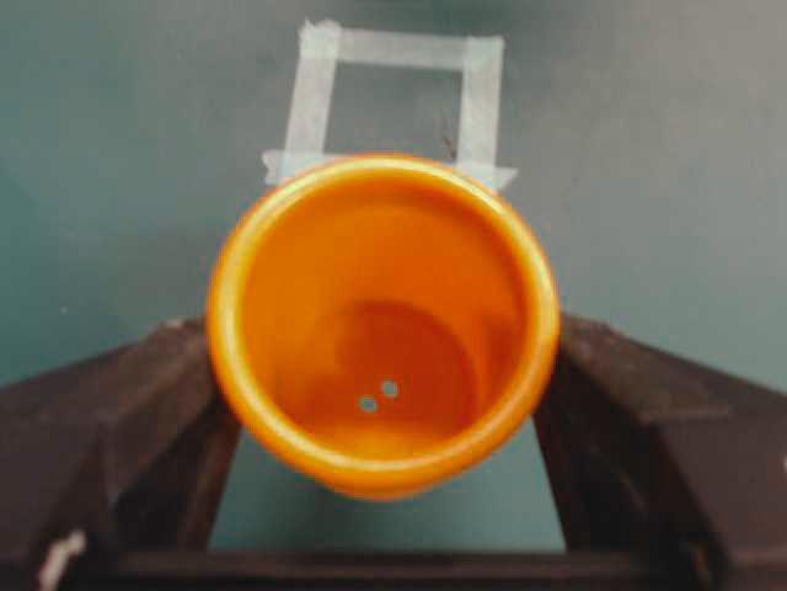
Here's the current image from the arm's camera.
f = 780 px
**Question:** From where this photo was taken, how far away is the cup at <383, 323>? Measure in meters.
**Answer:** Around 0.16 meters.

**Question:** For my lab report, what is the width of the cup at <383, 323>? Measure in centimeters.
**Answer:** Around 6 centimeters.

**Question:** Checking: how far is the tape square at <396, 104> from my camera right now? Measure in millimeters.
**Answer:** Around 225 millimeters.

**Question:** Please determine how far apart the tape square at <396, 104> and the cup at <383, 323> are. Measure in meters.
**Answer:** Around 0.09 meters.

